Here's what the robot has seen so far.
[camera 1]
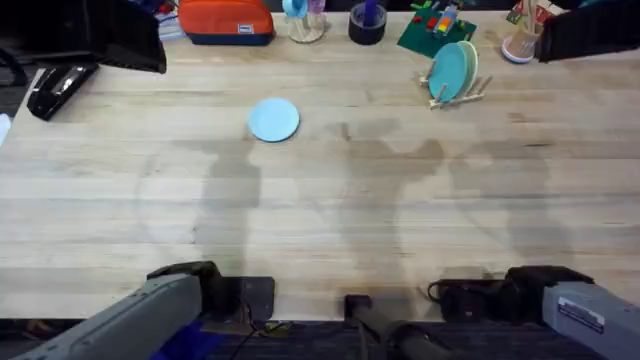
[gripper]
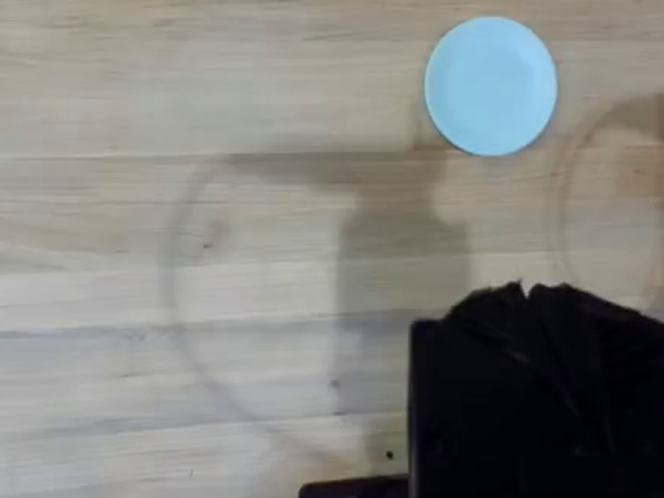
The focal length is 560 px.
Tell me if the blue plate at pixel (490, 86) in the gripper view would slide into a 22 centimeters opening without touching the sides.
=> yep
